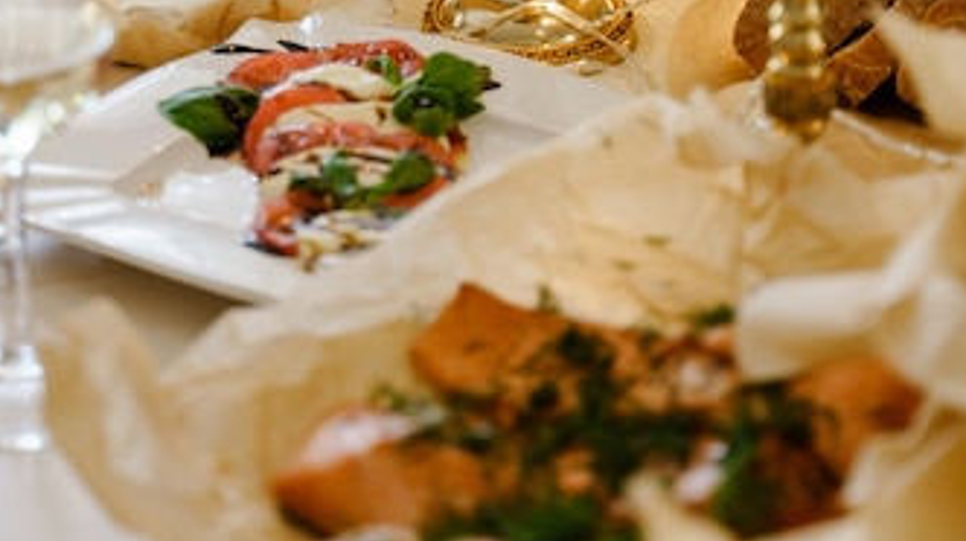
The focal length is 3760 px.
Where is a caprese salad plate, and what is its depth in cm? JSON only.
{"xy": [289, 149], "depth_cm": 140.8}
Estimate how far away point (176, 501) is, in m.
1.148
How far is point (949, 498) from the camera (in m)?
1.095
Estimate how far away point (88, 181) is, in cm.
140.6
